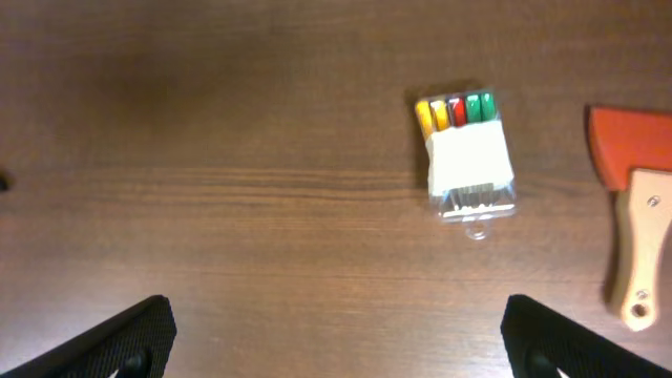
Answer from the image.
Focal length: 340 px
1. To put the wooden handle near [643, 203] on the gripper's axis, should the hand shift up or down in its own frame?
down
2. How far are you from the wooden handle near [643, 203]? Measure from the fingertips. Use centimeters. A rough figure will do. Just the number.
31
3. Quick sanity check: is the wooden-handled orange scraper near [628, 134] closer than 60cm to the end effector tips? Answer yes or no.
yes
